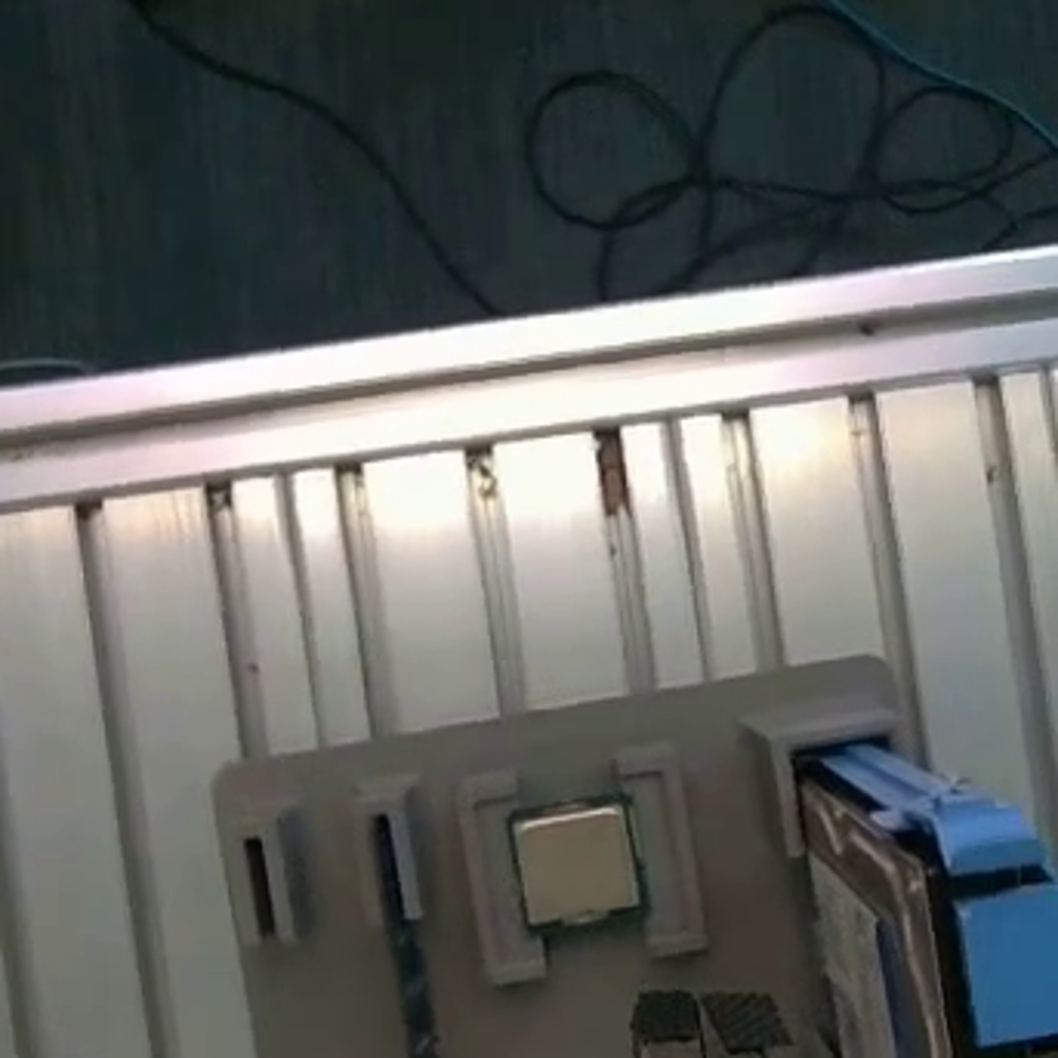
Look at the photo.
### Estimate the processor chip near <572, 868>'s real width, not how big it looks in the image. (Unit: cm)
3.3 centimetres, roughly.

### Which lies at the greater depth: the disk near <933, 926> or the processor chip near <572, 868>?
Looks like the processor chip.

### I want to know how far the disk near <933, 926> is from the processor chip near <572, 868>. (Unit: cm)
Straight line: 15.1 centimetres.

